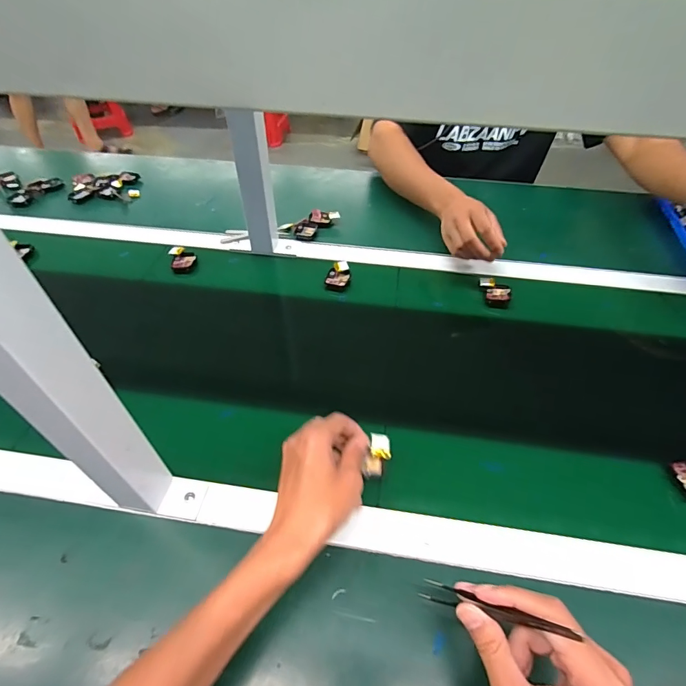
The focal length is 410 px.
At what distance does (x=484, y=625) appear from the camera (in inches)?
11.16

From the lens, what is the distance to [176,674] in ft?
0.813

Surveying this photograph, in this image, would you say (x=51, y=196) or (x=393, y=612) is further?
(x=51, y=196)

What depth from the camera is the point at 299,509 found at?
1.060ft

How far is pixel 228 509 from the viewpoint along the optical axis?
41.0 centimetres

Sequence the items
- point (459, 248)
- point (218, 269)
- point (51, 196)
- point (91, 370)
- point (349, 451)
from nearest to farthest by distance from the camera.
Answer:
1. point (91, 370)
2. point (349, 451)
3. point (459, 248)
4. point (218, 269)
5. point (51, 196)

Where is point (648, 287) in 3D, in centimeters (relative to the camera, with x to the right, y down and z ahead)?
(47.2, -8.5, 63.1)

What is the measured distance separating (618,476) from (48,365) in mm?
566

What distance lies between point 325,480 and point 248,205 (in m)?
0.458

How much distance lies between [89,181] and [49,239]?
20.0 cm

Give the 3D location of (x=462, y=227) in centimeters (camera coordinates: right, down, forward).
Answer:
(18.1, -17.4, 61.7)

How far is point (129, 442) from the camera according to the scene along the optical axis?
34.7 centimetres

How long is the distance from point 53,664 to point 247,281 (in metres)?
0.547

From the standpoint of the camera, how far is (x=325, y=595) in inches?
14.06

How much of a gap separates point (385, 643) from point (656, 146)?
0.881 meters

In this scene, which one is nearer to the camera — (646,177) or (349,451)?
(349,451)

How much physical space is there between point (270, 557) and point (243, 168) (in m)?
0.506

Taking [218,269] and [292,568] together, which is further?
[218,269]

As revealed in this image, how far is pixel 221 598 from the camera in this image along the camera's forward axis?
27.5 cm

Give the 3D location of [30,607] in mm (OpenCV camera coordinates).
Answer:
(-266, 225, 347)

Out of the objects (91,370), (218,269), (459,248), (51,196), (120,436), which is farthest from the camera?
(51,196)

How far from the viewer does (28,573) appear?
0.364 m

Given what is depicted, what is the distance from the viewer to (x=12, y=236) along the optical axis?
2.171 ft
